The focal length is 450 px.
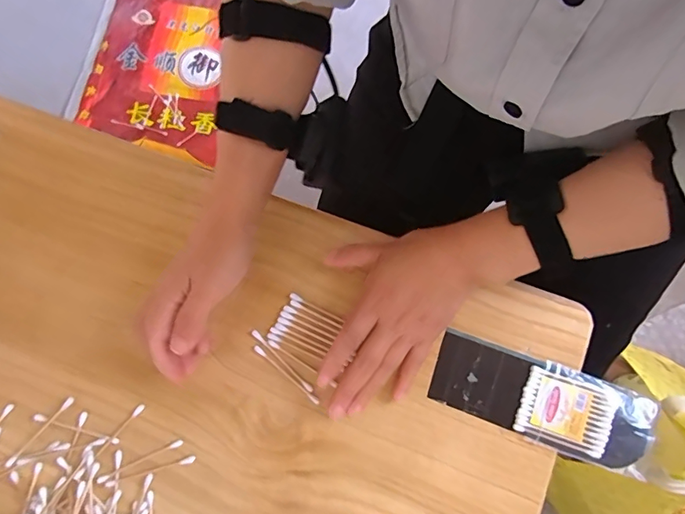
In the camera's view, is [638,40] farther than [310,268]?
No

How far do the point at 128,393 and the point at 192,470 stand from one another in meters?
0.083

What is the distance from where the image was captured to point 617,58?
0.690ft

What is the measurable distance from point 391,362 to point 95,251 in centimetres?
28.4

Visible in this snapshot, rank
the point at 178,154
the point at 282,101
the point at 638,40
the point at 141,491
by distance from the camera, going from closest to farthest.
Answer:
the point at 638,40, the point at 282,101, the point at 141,491, the point at 178,154

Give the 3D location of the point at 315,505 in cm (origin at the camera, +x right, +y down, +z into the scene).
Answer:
(-2.1, 19.7, 36.2)

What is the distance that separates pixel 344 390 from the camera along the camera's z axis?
0.350 m

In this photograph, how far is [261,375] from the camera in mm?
386

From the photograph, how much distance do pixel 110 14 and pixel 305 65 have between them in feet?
3.396

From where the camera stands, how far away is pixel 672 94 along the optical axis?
19.8cm

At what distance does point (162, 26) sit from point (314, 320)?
1003 millimetres

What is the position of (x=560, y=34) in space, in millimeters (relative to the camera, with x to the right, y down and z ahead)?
(112, -114, 227)

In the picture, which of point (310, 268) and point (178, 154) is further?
point (178, 154)

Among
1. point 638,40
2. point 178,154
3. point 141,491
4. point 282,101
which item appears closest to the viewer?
point 638,40

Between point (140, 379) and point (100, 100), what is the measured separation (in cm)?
89.5

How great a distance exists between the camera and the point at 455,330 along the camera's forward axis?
37.9 centimetres

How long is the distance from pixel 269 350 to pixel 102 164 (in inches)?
9.85

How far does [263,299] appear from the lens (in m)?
0.396

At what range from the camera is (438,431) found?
0.367 meters

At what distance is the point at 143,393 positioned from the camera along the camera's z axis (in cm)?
38.7

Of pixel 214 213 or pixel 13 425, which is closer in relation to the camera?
pixel 214 213

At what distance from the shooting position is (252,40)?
30.9 cm

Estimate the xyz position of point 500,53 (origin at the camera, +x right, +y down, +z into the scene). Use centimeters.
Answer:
(8.9, -11.5, 25.2)
